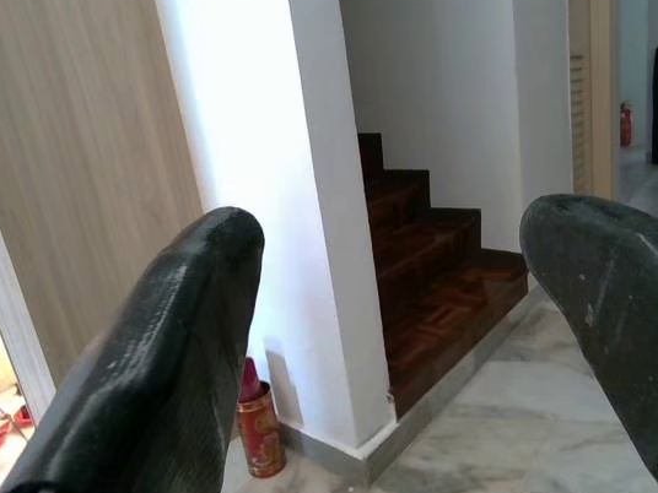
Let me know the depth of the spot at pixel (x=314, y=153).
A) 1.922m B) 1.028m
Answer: B
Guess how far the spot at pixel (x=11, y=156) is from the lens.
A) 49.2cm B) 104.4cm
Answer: B
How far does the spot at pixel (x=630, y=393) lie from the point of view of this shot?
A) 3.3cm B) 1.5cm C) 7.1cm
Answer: C
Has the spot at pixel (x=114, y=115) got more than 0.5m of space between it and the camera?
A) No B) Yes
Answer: B
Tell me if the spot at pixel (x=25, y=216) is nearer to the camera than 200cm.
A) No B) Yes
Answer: B
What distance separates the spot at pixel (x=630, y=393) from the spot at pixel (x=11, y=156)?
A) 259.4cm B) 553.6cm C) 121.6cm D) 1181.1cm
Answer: C
